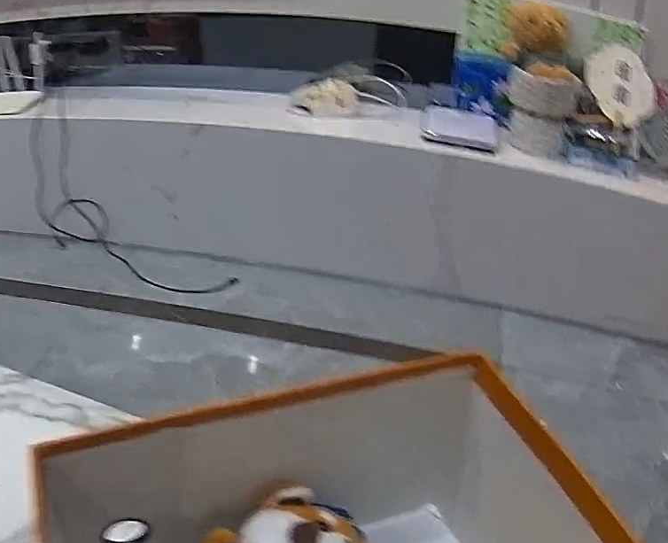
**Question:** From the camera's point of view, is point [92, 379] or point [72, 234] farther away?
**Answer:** point [72, 234]

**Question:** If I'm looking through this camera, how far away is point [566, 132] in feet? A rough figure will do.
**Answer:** 4 feet

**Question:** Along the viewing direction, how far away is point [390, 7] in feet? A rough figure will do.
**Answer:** 4 feet

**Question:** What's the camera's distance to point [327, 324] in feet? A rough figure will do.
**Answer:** 4 feet

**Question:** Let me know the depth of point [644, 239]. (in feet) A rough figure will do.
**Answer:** 4 feet

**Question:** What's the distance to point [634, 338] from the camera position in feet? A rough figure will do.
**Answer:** 4 feet

